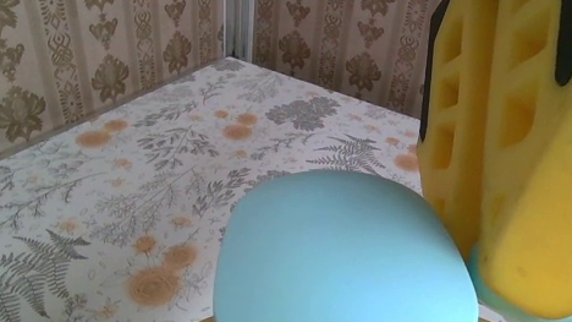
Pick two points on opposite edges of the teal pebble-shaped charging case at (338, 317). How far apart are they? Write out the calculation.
True span ≈ 3.5 cm
Endpoints: (215, 317), (477, 317)
Span in the image = 477 - 215 = 262 px
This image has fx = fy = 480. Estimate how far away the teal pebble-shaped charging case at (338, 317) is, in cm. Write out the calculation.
Distance from the camera = focal length * true span / span in the image = 480 * 3.5 / 262 = 6.4 cm
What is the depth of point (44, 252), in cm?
43.8
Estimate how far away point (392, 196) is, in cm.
8.8
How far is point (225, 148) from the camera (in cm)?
62.1
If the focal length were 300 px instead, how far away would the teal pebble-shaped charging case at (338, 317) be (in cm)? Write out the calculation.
Distance from the camera = focal length * true span / span in the image = 300 * 3.5 / 262 = 4.0 cm
